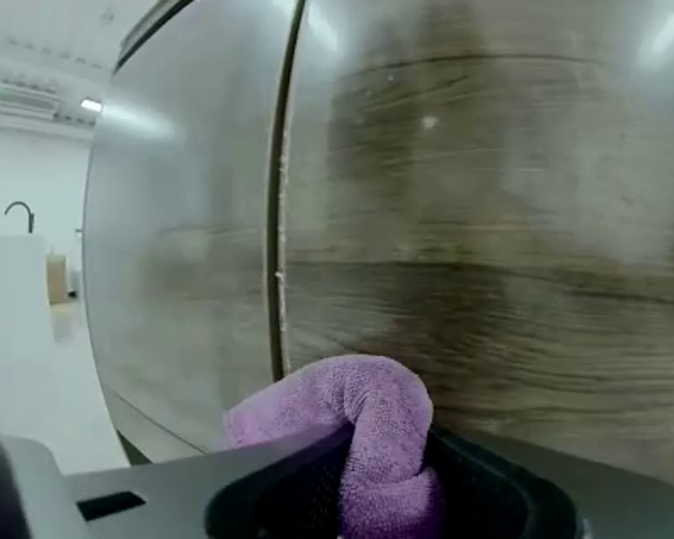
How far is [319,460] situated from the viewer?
0.071m

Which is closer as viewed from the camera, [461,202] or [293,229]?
[461,202]

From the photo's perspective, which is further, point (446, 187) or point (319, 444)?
point (446, 187)

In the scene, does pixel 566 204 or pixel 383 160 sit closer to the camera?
pixel 566 204

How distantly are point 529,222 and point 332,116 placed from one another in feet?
0.357

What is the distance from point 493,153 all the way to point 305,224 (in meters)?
0.096

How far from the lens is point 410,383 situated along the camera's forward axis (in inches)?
3.50

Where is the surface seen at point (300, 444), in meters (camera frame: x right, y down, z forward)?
(-0.015, 0.059, 0.077)

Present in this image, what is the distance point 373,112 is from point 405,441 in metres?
0.145

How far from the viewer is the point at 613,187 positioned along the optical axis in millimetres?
67

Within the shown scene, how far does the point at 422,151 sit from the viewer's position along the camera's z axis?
0.107 meters

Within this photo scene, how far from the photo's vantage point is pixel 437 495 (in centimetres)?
6.7

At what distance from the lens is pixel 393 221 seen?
11.4cm

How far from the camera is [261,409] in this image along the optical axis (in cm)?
10.7

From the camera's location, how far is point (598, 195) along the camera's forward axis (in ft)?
0.232

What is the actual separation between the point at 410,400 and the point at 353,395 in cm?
2.3

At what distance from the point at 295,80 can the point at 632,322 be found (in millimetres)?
214

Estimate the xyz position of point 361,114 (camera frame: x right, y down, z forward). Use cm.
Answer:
(1.0, -7.8, 12.1)

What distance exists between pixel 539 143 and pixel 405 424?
0.126 meters

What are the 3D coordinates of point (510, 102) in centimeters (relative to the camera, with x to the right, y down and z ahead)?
(7.0, -7.6, 8.7)

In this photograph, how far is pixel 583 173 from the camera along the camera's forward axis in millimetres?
74
